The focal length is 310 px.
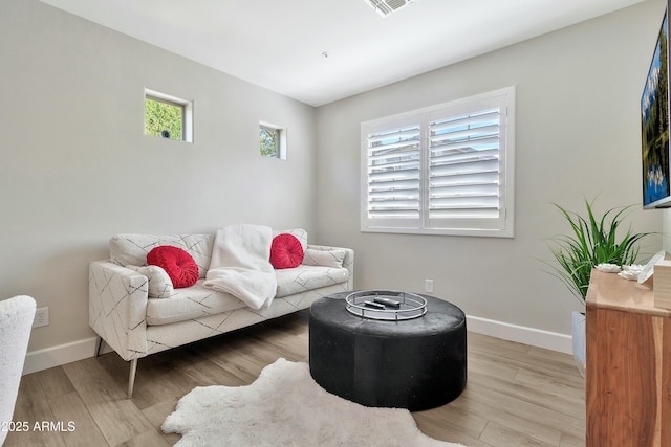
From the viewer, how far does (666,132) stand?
1.11 m

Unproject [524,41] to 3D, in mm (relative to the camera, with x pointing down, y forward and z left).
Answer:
(-1485, 2537, -1541)

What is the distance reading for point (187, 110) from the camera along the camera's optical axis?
9.57 ft

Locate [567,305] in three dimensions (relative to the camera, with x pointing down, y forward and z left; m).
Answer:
(0.62, 2.36, -1.76)

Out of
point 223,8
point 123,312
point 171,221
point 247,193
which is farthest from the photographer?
point 247,193

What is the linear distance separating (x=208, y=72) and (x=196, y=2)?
0.93 m

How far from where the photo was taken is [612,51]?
2184 millimetres

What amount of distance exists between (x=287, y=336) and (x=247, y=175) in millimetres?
1713

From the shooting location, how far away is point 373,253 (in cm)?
350

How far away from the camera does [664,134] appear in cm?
115

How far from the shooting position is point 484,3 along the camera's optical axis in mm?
2098

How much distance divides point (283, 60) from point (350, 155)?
1.28 meters

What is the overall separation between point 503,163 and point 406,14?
4.61 ft

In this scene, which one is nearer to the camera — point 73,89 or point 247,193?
point 73,89

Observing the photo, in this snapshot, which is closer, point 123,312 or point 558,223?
point 123,312

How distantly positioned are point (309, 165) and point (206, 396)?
289 cm

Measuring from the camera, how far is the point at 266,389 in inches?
70.4

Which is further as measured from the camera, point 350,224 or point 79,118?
point 350,224

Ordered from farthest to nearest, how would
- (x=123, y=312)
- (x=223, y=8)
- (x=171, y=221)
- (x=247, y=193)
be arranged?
1. (x=247, y=193)
2. (x=171, y=221)
3. (x=223, y=8)
4. (x=123, y=312)

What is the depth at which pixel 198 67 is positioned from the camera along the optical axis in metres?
2.92

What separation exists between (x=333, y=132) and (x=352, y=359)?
9.58 feet

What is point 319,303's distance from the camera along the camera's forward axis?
2104 mm

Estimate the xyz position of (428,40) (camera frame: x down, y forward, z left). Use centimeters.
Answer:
(-149, 253, -75)
